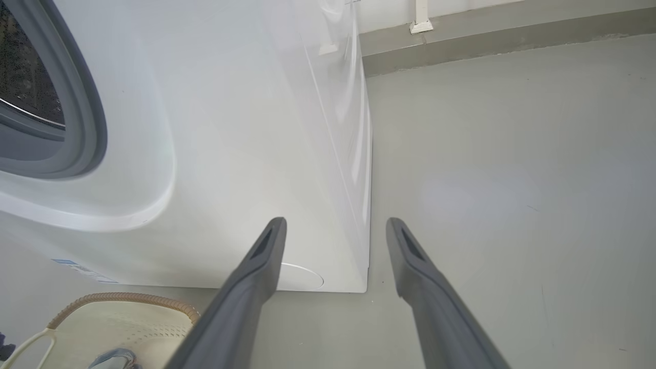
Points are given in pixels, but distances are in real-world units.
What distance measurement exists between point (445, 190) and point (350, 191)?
0.271 metres

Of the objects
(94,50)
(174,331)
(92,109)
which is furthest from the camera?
(174,331)

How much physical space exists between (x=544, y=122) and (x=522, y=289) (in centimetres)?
37.1

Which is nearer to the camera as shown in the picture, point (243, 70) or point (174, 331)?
point (243, 70)

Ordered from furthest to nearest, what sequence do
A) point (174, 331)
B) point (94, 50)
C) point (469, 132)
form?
point (469, 132) > point (174, 331) > point (94, 50)

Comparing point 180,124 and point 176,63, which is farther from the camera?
point 180,124

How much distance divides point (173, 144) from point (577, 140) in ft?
2.091

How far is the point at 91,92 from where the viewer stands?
170 millimetres

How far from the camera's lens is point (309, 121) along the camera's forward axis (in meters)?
0.157

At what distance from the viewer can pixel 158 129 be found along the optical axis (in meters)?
0.174

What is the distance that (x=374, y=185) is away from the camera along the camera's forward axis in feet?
1.669

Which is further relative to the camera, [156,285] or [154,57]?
[156,285]

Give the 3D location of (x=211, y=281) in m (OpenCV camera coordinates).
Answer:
(-0.180, 0.148, 0.381)

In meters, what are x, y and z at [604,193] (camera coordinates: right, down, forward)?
(0.431, 0.014, 0.374)

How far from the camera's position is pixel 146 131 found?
18.6 cm

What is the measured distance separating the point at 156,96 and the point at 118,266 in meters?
0.386

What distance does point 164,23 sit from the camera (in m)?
0.111

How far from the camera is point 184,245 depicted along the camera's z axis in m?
0.289

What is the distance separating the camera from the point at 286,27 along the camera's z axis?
13.0cm

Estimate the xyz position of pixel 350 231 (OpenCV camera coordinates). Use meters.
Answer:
(0.023, 0.048, 0.260)

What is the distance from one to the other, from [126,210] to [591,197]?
0.647 metres

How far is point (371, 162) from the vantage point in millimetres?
532

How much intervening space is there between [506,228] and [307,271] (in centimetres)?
31.0
